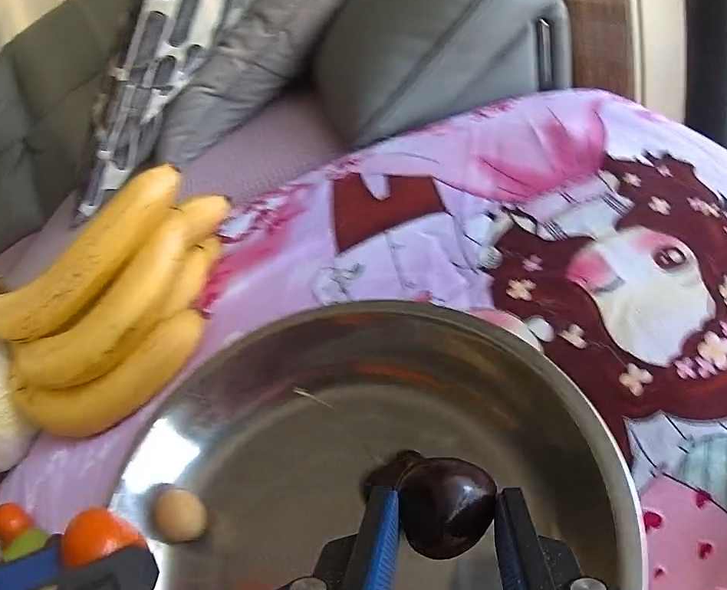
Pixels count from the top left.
Query: Which of pixel (449,195) and pixel (501,286) is at the front, depth-wise?
Result: pixel (501,286)
Query: Is pixel (253,61) nearer than 27 cm to the camera or not?
Result: no
Query: What's the distance from my viewpoint to pixel (393,462), in centimeters? Leave out the unit.
Result: 17.1
Query: I'm trying to figure out if pixel (485,373) or pixel (672,59) is closer to the camera. Which?
Result: pixel (485,373)
Query: I'm wondering how far pixel (485,373) is from pixel (449,195). (in centimeters) Leave out the unit.
Result: 17.1
